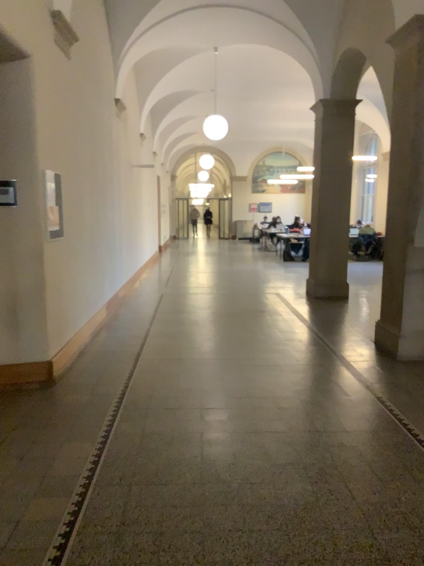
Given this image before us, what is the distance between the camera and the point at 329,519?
7.65ft

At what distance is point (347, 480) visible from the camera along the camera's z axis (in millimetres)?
2666

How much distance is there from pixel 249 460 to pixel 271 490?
0.32 meters

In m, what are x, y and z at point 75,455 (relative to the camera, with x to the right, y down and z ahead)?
(-0.83, 1.09, 2.90)

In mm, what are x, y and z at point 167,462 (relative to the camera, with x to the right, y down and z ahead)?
(-259, 1108, 2834)

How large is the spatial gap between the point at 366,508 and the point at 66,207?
3511 mm

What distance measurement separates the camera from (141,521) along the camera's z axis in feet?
7.57

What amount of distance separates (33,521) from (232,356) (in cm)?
277

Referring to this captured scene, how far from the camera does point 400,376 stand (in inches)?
168

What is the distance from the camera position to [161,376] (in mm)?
4266

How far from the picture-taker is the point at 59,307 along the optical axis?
427 centimetres

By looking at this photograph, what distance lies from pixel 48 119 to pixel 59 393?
2.26 metres

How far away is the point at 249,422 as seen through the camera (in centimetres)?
337

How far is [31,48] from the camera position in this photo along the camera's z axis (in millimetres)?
3689

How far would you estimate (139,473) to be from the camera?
2.72 meters

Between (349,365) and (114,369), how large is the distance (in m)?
2.23

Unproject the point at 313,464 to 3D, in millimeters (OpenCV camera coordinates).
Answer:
(612, 1118, 2826)

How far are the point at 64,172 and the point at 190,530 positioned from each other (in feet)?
10.8
